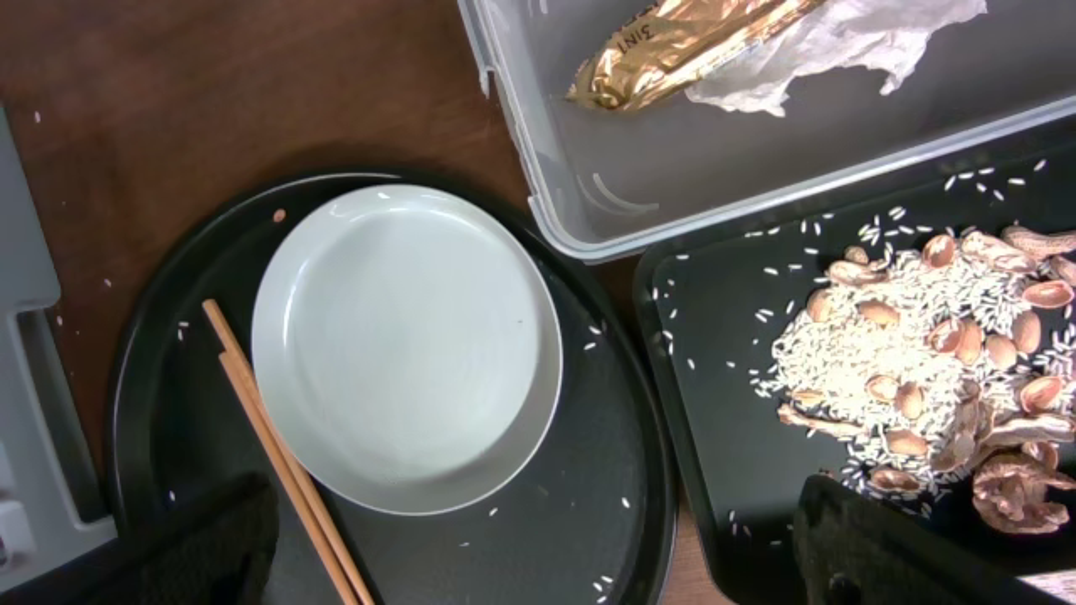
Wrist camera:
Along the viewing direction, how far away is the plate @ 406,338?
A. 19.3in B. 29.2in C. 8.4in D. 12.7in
D
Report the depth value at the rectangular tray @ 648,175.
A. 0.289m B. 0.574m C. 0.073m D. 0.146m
A
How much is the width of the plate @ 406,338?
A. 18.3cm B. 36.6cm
A
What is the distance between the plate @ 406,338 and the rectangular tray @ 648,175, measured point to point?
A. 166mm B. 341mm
A
